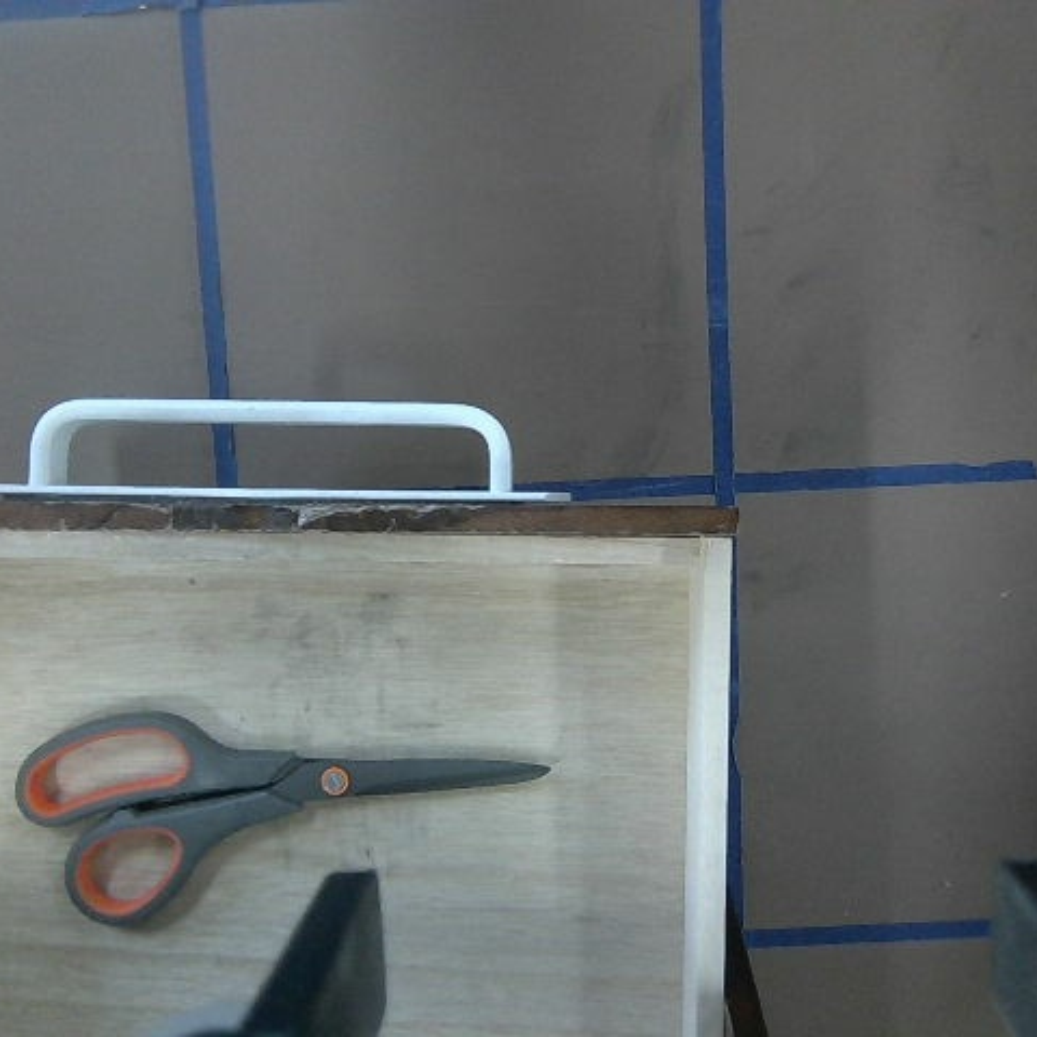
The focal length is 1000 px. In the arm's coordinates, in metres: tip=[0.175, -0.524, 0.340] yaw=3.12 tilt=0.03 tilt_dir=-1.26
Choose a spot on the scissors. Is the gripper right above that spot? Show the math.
Scissors: at (176, 789)
Where the gripper would land: (643, 630)
Offset right in the image ~ -0.178 m
Offset up in the image ~ -0.055 m
Image right, in the arm's axes = (cos(yaw), sin(yaw)) = (cos(3.12), sin(3.12)) = (-1.000, 0.022)
Image up, in the arm's axes = (-sin(yaw), cos(yaw)) = (-0.022, -1.000)
Move = offset right * image right + offset up * image up = -0.178 * (-1.000, 0.022) + (-0.055) * (-0.022, -1.000) = (0.179, 0.051) m
New position = tip + move = (0.175, -0.524) + (0.179, 0.051) = (0.354, -0.473) m
Distance to move = sqrt(0.179**2 + 0.051**2) = 0.186 m
Lined up (within 0.02 m)? 0.186 >= 0.02, so no
